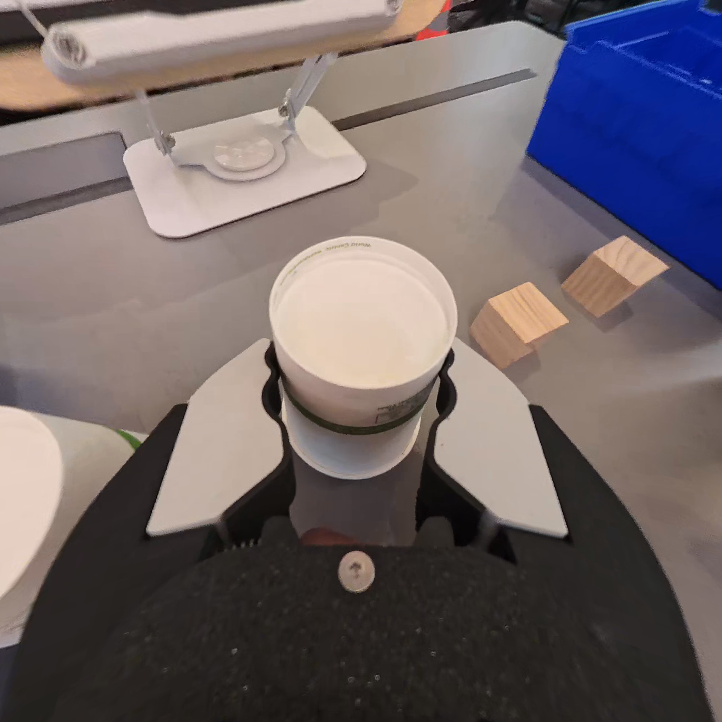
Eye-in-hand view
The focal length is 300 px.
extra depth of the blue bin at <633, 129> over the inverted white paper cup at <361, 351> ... 0.164 meters
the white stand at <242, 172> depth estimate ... 0.310 meters
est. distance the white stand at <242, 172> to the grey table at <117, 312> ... 0.185 meters
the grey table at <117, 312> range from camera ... 0.239 meters
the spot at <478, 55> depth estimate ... 0.472 meters
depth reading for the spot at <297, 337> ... 0.095 meters
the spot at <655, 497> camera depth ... 0.187 meters
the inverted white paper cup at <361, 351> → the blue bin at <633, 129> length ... 0.344 meters
